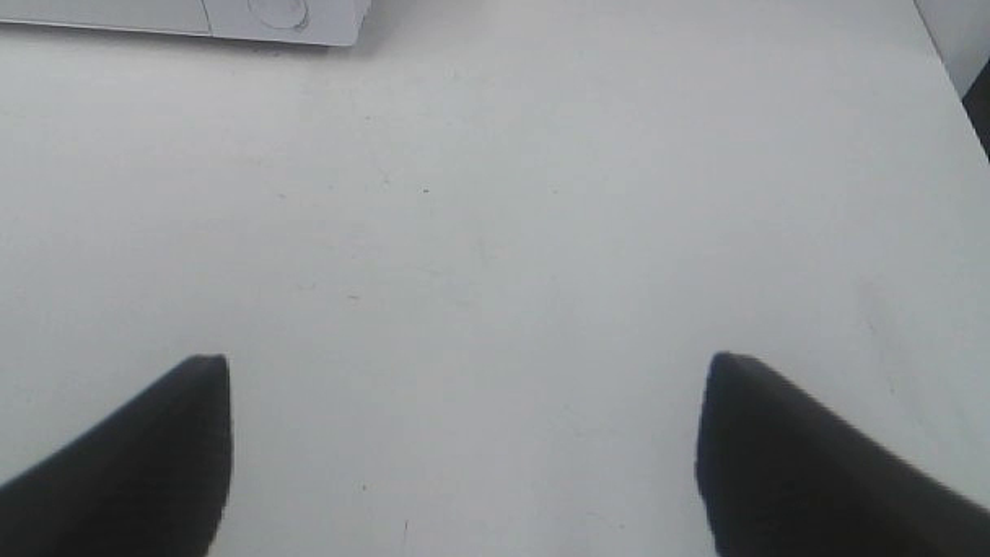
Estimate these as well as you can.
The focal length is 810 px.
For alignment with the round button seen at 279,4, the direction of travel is left.
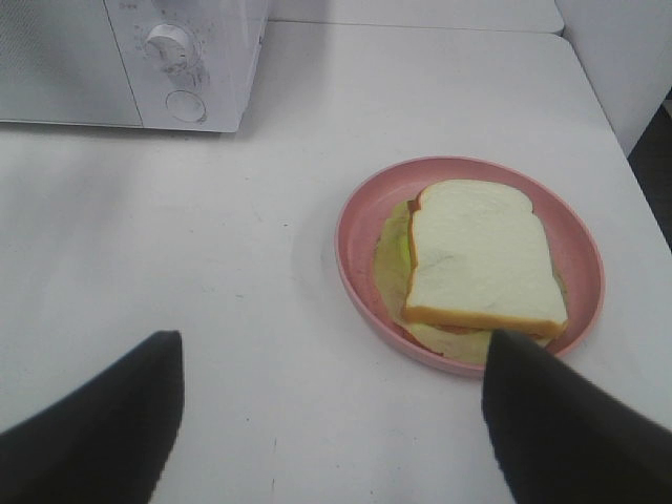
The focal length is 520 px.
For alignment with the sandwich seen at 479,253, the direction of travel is right.
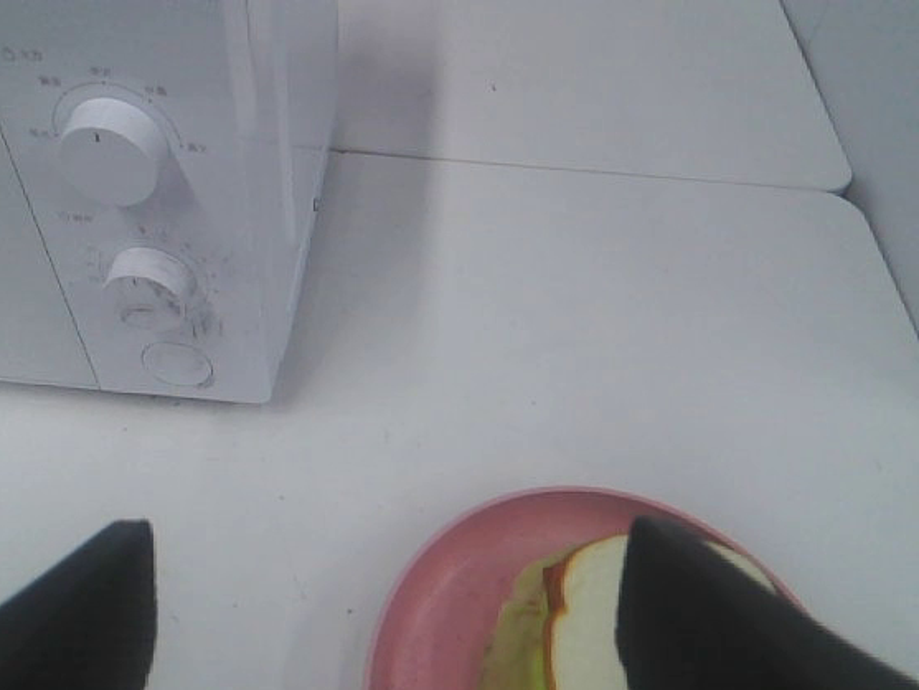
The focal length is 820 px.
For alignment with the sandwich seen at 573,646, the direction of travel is right.
